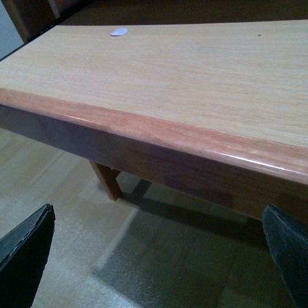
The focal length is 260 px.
The disc at [119, 30] lies at roughly 35 cm from the camera.
The lateral shift required before the jaws line up with the disc at [119, 30] is 3 cm to the left.
Relative to where the jaws point in the wrist view, the disc at [119, 30] is 4 cm up.
